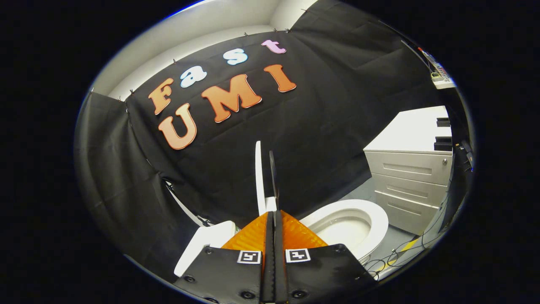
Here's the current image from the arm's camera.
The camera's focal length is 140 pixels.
Q: If I'm looking through this camera, how far away is the surface at (349,194)?
A. 115.7 cm B. 61.9 cm
A: A
Q: What's the camera's distance to the surface at (244,129)?
A. 94.6 cm B. 26.4 cm C. 50.0 cm D. 179.3 cm
A: A
Q: how far apart the surface at (222,210) and the surface at (192,205)
A. 46.4 cm B. 28.3 cm
A: B
